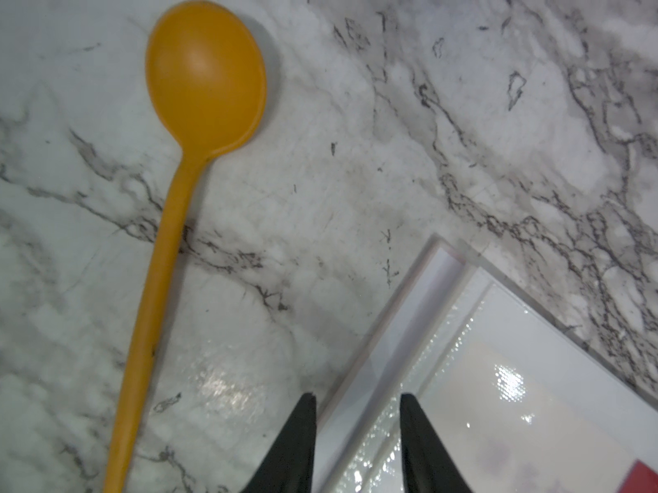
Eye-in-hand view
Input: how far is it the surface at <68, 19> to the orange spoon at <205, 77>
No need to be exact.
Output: 2 inches
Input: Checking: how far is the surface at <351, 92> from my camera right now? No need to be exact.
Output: 4 inches
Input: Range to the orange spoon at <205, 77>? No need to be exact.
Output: 4 inches
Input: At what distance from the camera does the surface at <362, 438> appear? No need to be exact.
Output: 4 inches
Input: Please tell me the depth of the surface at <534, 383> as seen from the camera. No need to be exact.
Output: 4 inches
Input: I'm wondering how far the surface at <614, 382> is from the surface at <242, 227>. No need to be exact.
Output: 6 inches
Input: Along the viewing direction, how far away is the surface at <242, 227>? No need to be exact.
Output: 4 inches
